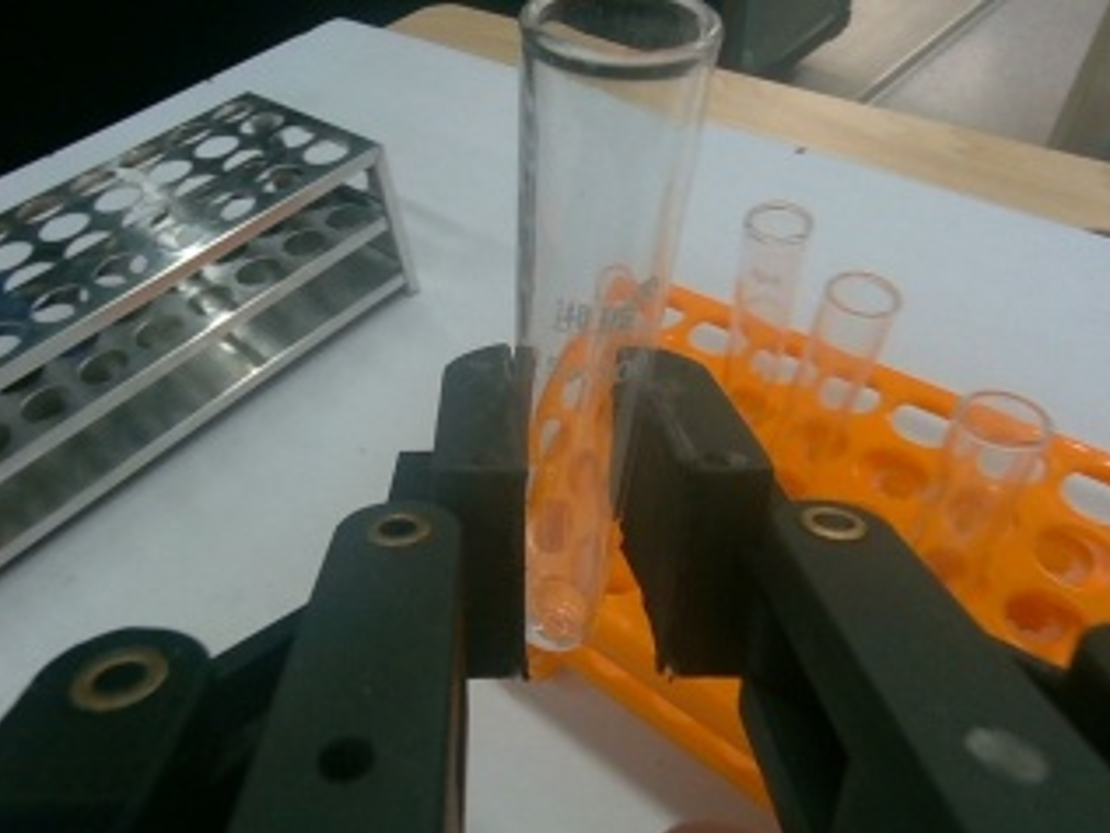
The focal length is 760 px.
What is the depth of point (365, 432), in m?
0.302
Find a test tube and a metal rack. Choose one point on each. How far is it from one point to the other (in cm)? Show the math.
Test tube: at (779, 222), depth ≈ 17.8 cm
Metal rack: at (12, 365), depth ≈ 24.0 cm
Gap in the image plane ≈ 22.4 cm
Depth gap = 24.0 − 17.8 = 6.2 cm
Straight-line distance = √(gap in the image plane² + depth gap²) = √(22.4² + 6.2²) = 23.2 cm
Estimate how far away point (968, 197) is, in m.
0.360
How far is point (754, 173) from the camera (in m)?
0.393
